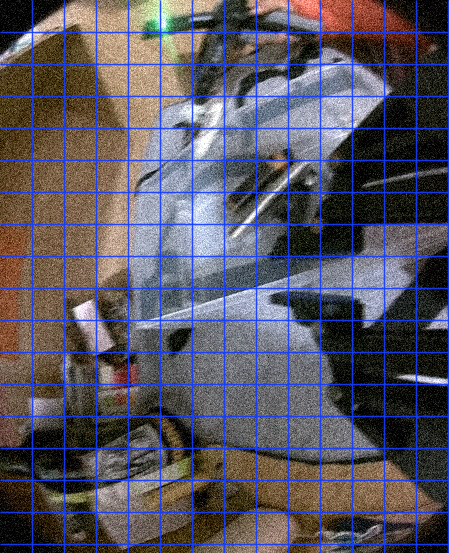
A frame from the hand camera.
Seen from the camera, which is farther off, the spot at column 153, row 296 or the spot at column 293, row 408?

The spot at column 153, row 296.

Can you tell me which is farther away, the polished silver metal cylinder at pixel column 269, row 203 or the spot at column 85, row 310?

The spot at column 85, row 310.

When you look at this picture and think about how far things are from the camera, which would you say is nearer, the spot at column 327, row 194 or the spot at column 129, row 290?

The spot at column 327, row 194.

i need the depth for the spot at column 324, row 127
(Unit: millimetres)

161 mm.

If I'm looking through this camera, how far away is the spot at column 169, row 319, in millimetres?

150 mm.

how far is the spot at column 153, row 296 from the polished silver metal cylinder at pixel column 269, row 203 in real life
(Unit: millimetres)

137 mm.

